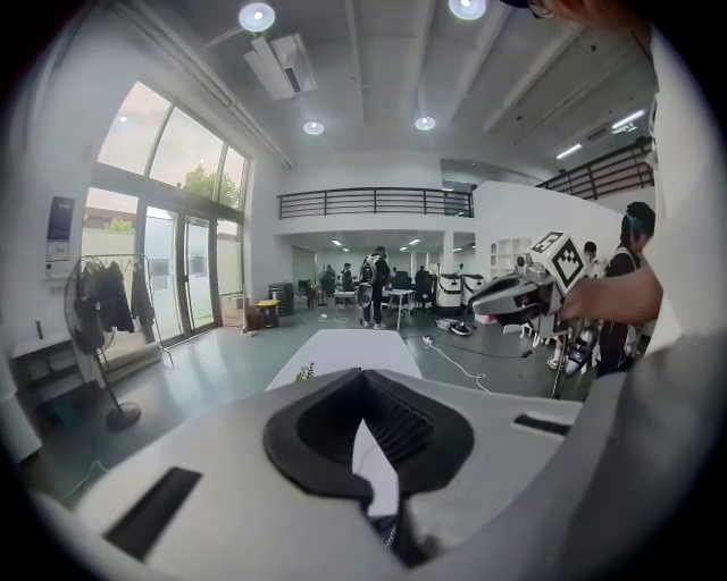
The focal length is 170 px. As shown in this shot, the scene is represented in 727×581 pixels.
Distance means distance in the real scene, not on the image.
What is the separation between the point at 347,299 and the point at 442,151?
6.041 m

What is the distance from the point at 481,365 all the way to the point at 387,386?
8.609 feet

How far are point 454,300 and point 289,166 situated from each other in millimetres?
6903

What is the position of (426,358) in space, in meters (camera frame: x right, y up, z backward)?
(0.944, -1.032, -2.291)

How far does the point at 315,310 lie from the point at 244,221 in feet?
11.226

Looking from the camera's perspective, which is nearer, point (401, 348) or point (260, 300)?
point (401, 348)

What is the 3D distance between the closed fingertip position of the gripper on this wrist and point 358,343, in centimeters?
107.2

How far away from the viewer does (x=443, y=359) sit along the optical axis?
220.2cm

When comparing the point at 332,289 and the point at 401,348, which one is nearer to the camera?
the point at 401,348

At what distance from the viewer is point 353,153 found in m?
4.884

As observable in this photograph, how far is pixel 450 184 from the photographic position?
16.892 ft

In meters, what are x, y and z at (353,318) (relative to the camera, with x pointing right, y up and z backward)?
(-0.204, -0.821, -4.452)

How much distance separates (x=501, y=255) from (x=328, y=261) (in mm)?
5849

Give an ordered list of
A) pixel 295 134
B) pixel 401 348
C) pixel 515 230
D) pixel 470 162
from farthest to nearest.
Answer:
pixel 470 162, pixel 295 134, pixel 515 230, pixel 401 348

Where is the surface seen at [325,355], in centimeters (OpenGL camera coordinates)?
(-21.0, -40.0, -94.5)

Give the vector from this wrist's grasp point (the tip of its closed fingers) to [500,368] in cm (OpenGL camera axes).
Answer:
(183.6, -102.6, -166.6)

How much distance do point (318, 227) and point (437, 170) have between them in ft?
14.574

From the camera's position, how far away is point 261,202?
4431 millimetres

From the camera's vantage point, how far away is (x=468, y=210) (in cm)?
497.3

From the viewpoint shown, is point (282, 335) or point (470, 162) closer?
point (282, 335)

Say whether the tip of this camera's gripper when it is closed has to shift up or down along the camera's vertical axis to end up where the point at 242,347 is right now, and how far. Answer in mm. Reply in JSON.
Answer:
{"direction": "down", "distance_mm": 1011}

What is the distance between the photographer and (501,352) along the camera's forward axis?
7.040ft

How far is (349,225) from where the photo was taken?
512.5cm

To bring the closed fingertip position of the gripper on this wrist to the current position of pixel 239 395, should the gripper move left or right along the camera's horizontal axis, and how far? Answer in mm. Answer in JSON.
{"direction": "left", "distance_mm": 1378}

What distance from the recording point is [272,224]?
16.561 feet

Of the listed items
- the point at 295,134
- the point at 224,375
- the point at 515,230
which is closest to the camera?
the point at 224,375

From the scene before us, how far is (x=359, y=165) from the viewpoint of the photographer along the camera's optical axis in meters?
4.930
